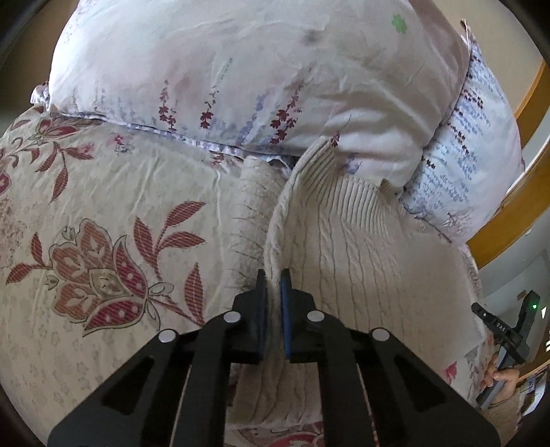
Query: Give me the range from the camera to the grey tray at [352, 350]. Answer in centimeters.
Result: no grey tray visible
